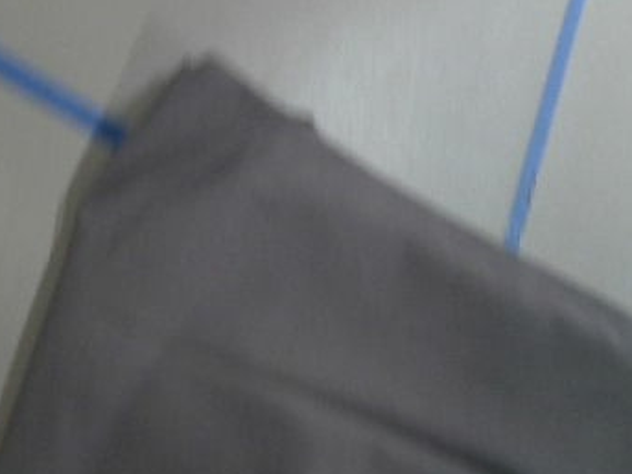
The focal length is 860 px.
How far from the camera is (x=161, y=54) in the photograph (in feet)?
1.128

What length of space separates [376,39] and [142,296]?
16.7cm

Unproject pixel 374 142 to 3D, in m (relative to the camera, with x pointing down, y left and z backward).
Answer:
(-0.042, -0.026, -0.390)

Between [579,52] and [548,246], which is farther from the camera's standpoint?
[579,52]

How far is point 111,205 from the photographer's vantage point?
320mm

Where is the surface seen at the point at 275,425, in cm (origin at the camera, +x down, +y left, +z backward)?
(7.4, 1.6, -33.6)

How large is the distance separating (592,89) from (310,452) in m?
0.255

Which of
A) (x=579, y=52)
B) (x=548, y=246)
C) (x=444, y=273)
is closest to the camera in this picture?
(x=444, y=273)

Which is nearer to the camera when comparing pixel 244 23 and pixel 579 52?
pixel 244 23

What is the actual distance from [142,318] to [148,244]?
0.094 feet

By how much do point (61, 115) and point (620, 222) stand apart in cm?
29.3

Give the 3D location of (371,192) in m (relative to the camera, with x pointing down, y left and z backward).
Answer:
(-0.019, -0.024, -0.383)

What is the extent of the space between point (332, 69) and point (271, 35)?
3.2 centimetres

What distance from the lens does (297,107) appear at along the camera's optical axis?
0.373 metres

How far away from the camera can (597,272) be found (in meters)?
0.447

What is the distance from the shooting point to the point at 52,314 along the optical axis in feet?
0.993

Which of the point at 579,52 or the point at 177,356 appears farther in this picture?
the point at 579,52

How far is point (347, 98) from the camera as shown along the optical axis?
0.387m

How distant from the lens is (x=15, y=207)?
0.303m

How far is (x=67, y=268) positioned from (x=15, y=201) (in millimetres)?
30

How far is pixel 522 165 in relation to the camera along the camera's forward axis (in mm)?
434

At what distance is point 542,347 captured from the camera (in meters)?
0.417

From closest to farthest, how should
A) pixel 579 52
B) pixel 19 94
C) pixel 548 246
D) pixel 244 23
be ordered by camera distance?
pixel 19 94 < pixel 244 23 < pixel 548 246 < pixel 579 52
